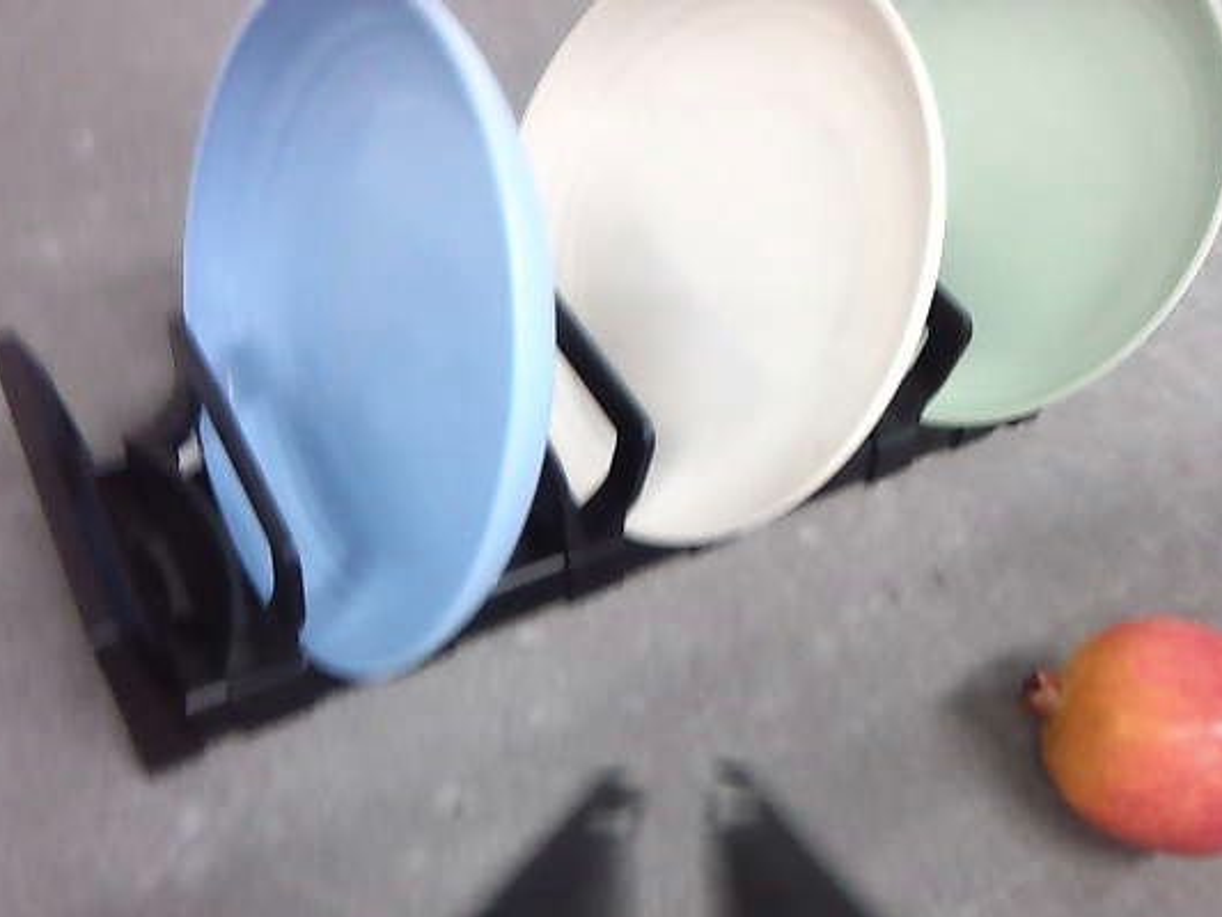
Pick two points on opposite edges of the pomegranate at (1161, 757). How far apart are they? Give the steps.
Real size ≈ 7.7 cm
Edge pixels: (1161, 617), (1161, 851)
Size in the image = 851 − 617 = 234 px
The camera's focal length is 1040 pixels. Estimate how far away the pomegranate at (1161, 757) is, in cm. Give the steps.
Depth = focal length × real size / size in the image = 1040 × 7.7 / 234 = 34.2 cm
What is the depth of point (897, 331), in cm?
31.6
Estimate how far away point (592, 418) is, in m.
0.395
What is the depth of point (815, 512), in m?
0.447
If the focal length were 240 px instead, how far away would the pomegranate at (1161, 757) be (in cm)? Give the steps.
Depth = focal length × real size / size in the image = 240 × 7.7 / 234 = 7.9 cm
